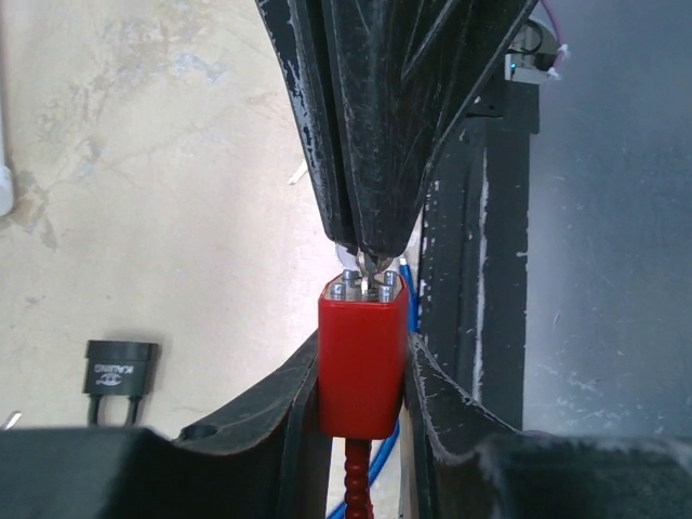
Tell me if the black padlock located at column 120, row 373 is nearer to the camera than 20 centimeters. Nope.
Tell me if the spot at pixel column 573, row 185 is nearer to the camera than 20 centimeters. Nope.
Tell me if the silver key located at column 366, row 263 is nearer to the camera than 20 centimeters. Yep.
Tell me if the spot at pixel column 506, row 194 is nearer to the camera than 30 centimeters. Nope.
